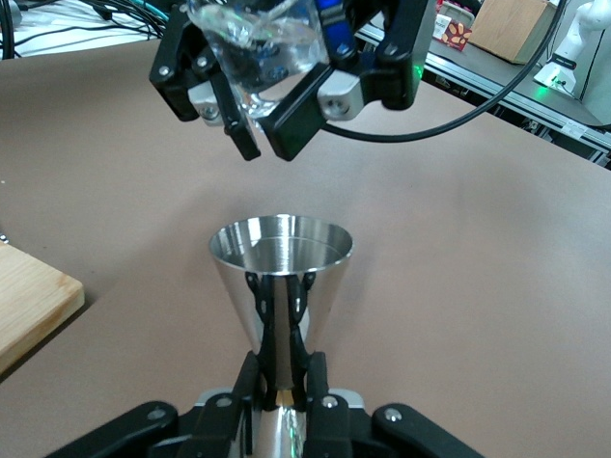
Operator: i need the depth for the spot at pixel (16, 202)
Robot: 27.3 centimetres
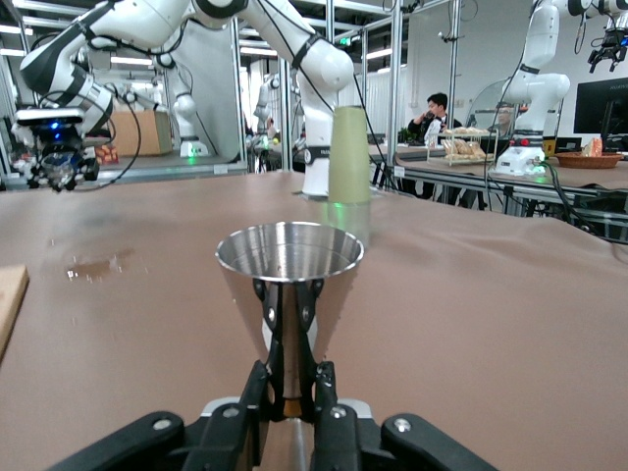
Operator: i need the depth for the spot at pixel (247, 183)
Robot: 144.9 centimetres
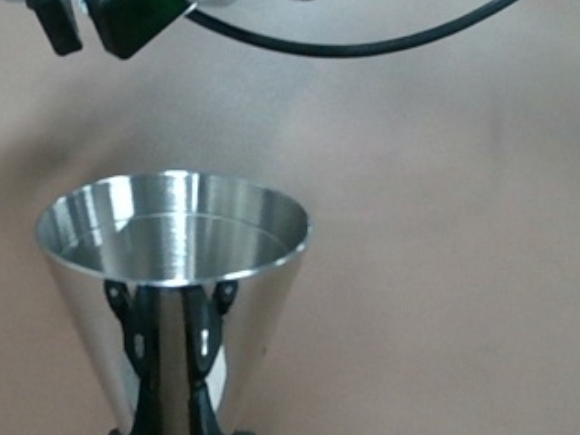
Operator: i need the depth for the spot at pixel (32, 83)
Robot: 37.3 centimetres
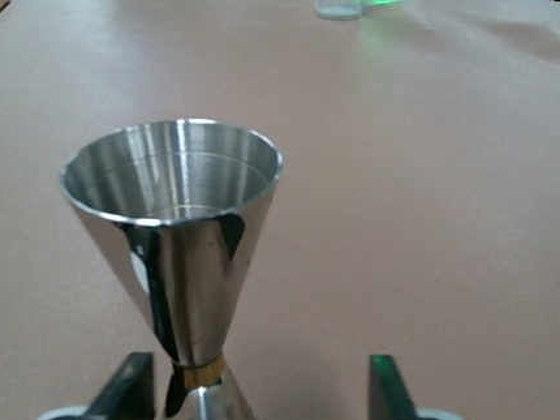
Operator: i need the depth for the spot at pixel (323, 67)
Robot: 52.4 centimetres
